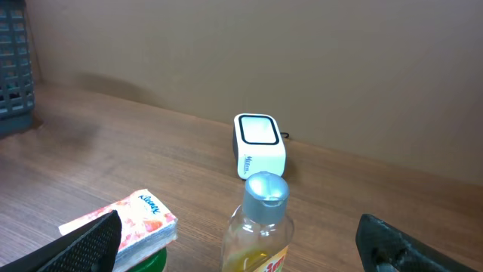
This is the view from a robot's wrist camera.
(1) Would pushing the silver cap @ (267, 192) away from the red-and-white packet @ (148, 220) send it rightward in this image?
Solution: Yes
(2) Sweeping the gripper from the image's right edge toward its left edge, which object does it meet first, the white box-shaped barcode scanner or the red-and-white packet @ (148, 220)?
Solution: The white box-shaped barcode scanner
